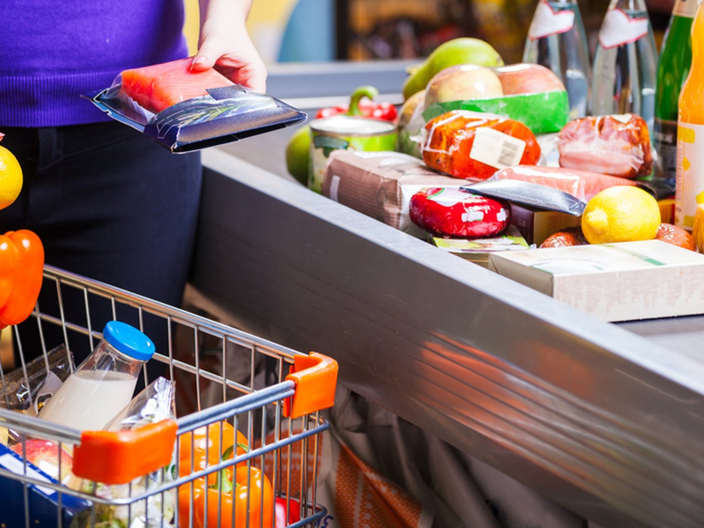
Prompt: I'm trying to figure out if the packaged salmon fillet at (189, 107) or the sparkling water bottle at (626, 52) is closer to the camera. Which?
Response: packaged salmon fillet

